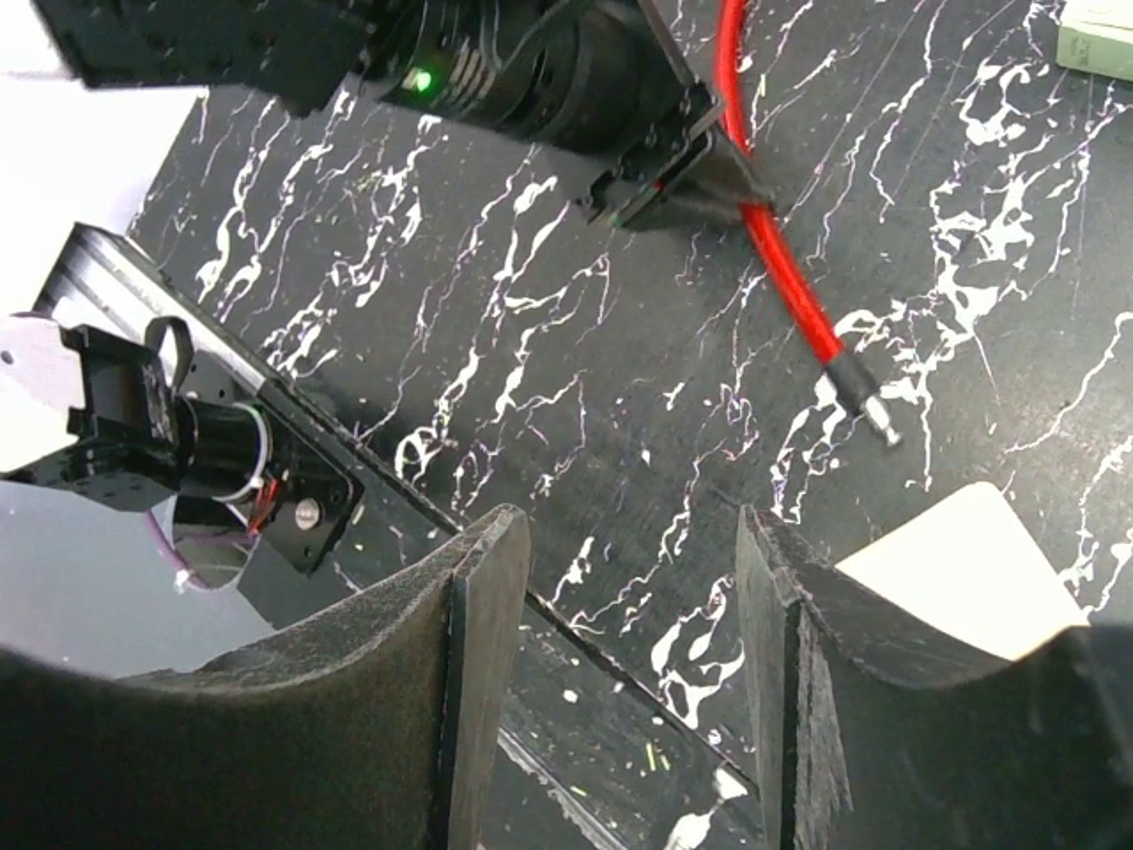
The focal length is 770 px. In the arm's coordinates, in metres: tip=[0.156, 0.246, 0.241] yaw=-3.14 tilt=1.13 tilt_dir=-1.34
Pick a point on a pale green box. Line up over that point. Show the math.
Pale green box: pixel (1132, 39)
Where the gripper would land: (859, 562)
Offset right in the image ≈ 0.129 m
Offset up in the image ≈ 0.205 m
Image right, in the arm's axes = (cos(yaw), sin(yaw)) = (cos(-3.14), sin(-3.14)) = (-1.000, -0.002)
Image up, in the arm's axes = (-sin(yaw), cos(yaw)) = (0.002, -1.000)
Move = offset right * image right + offset up * image up = 0.129 * (-1.000, -0.002) + 0.205 * (0.002, -1.000) = (-0.129, -0.205) m
New position = tip + move = (0.156, 0.246) + (-0.129, -0.205) = (0.027, 0.041) m
Distance to move = sqrt((-0.129)^2 + (-0.205)^2) = 0.242 m
Lined up before the move (within 0.02 m)? 0.242 >= 0.02, so no
